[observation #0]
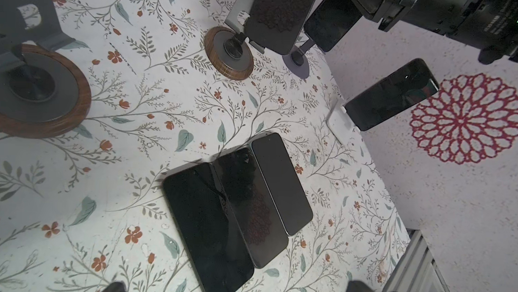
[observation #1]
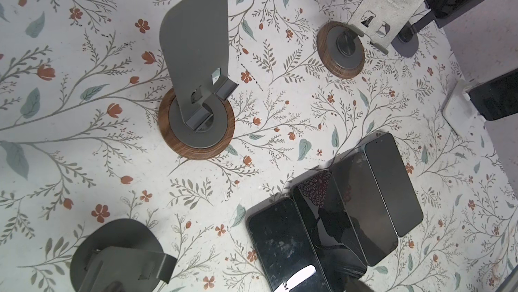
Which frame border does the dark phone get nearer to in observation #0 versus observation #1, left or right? right
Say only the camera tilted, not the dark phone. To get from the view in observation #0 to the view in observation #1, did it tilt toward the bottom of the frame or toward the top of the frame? toward the top of the frame
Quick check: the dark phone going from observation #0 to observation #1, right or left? left
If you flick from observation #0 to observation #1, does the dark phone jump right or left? left
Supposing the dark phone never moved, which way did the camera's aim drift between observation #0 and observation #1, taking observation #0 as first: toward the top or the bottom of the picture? the top
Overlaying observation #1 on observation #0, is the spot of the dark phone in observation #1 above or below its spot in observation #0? below
